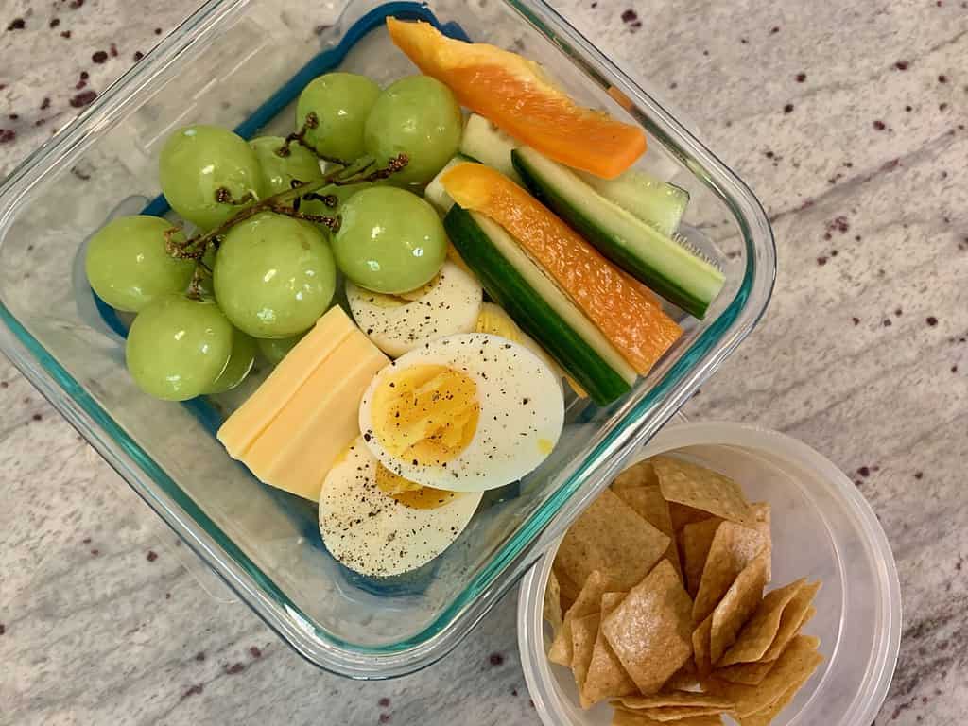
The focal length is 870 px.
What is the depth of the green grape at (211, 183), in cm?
22.8
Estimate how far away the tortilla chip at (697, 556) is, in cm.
29.3
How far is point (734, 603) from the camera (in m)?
0.271
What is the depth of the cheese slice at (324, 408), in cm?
23.3
